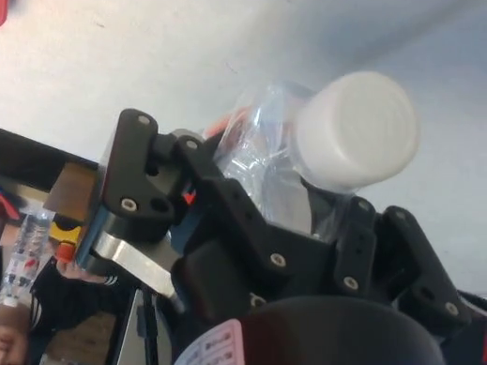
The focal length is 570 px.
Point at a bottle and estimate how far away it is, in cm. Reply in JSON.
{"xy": [21, 272], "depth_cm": 137.6}
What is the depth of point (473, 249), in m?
0.593
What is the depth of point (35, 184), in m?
1.258
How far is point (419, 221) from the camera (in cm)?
55.5
